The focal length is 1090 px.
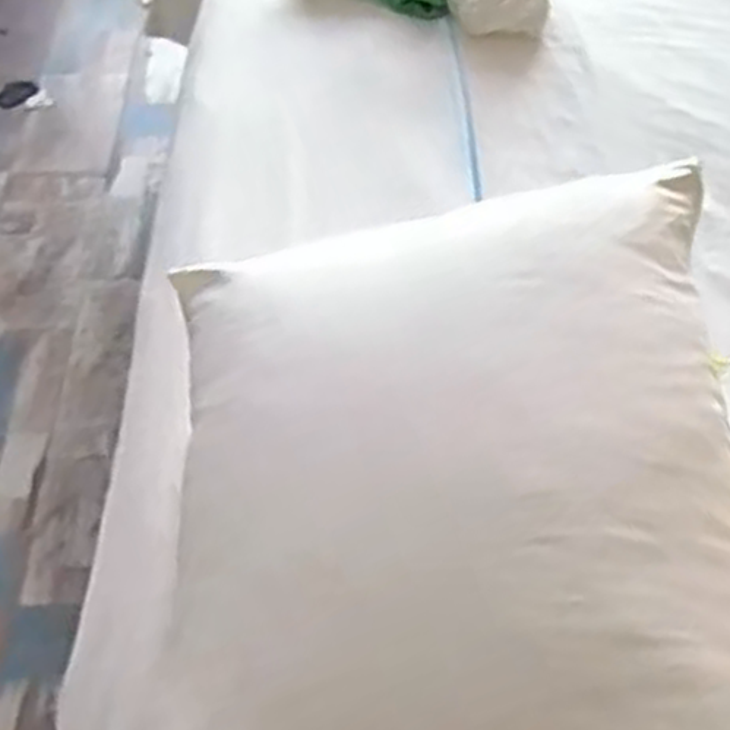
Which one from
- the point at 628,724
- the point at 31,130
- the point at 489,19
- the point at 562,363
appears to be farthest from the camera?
the point at 31,130

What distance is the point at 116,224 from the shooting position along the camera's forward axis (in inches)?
69.99

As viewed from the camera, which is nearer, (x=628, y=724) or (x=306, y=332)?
(x=628, y=724)

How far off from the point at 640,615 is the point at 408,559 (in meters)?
0.12

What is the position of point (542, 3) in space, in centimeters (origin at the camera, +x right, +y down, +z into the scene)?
(21.6, -44.6, 129.8)

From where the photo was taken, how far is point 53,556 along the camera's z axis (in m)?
1.44

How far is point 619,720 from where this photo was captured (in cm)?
51.9

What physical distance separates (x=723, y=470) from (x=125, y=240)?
1298mm

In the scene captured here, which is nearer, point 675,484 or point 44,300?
point 675,484

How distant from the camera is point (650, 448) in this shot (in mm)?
609

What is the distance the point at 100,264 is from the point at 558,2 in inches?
32.22

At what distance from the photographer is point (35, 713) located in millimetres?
1310

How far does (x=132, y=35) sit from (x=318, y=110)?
89.7 centimetres

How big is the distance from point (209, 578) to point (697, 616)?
0.877 feet

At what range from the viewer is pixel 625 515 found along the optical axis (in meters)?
0.58

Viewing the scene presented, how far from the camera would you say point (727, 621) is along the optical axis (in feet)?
1.83

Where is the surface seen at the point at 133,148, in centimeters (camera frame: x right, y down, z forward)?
(-38.9, -36.9, 188.5)

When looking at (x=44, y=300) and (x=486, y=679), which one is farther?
(x=44, y=300)

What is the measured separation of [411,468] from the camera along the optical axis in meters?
0.61

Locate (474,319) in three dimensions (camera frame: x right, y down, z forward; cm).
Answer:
(6.7, -2.7, 66.2)

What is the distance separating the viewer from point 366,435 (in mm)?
636

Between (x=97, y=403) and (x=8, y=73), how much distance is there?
0.70 meters

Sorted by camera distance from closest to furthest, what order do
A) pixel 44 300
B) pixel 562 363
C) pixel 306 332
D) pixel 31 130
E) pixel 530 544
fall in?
1. pixel 530 544
2. pixel 562 363
3. pixel 306 332
4. pixel 44 300
5. pixel 31 130
